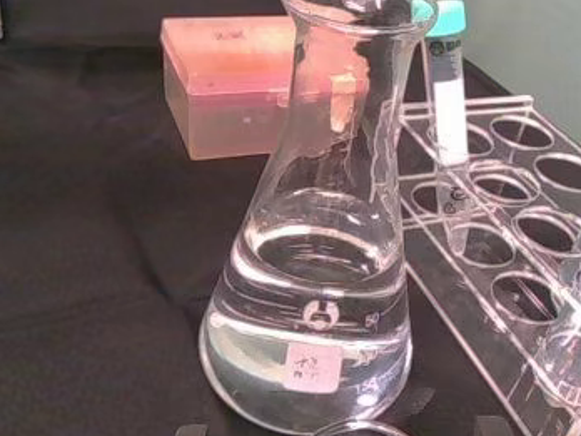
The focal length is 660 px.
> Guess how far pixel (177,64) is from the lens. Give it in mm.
375 millimetres
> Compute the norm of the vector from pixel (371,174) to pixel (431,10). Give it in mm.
51 millimetres
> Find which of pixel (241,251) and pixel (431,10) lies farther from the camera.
Pixel (241,251)
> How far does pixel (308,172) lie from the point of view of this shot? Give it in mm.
201 millimetres
